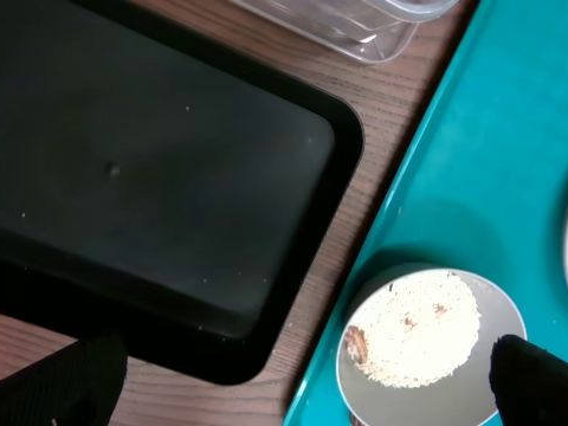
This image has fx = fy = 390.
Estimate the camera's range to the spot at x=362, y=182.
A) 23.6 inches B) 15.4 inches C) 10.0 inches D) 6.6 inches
C
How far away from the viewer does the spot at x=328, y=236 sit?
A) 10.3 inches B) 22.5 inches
A
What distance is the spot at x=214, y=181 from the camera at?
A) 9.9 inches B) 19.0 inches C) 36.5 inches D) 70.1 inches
A
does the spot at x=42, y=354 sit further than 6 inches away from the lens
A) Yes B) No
A
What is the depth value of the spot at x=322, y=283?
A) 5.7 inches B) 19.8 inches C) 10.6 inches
C
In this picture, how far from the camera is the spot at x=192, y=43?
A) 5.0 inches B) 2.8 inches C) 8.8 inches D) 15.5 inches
C
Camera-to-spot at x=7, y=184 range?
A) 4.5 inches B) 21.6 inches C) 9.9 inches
C
